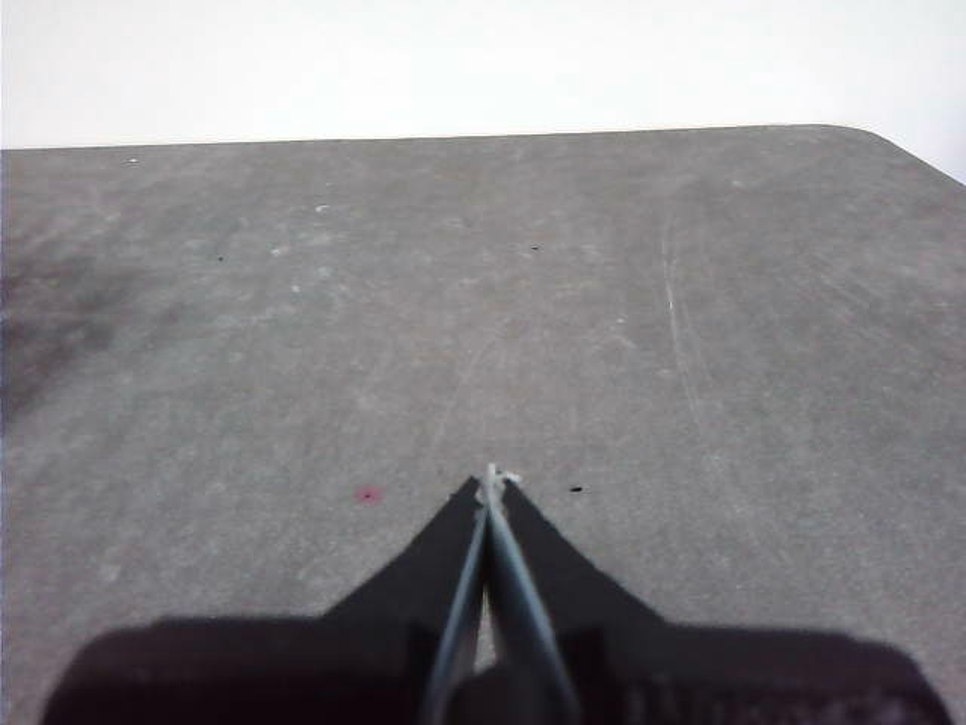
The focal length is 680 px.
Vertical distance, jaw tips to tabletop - 11.7 cm
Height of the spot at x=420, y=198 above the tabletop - 0.0 cm
